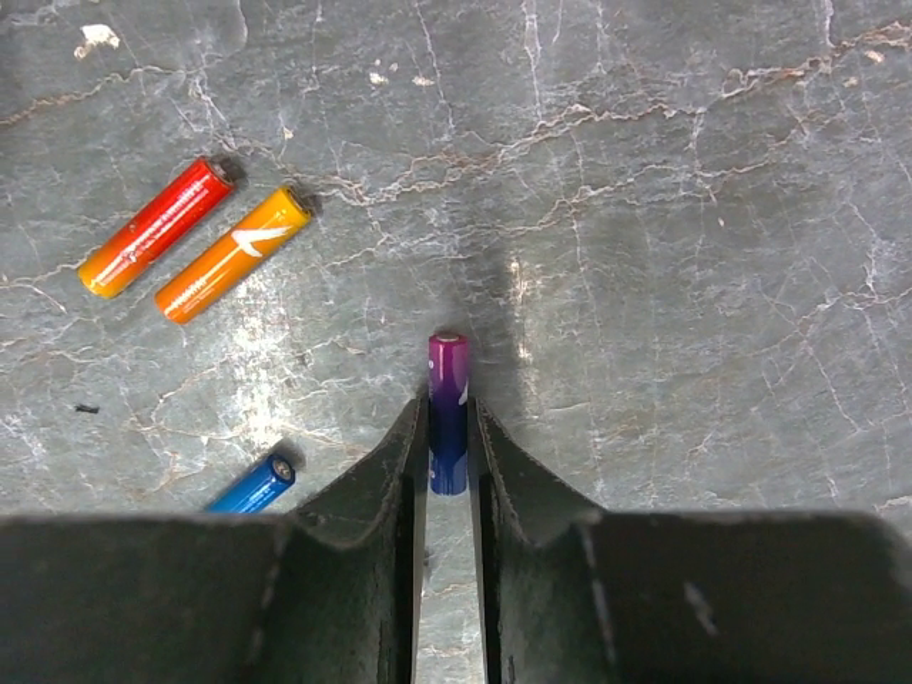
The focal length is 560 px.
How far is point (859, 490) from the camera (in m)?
0.163
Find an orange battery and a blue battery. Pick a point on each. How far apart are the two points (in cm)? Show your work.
Orange battery: at (280, 217), depth ≈ 12.9 cm
Blue battery: at (271, 478), depth ≈ 14.7 cm
Offset in the image plane ≈ 6.5 cm
Depth offset = 14.7 − 12.9 = 1.8 cm
Distance = √(offset in the image plane² + depth offset²) = √(6.5² + 1.8²) = 6.7 cm
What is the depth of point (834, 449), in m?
0.160
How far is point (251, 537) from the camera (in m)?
0.034
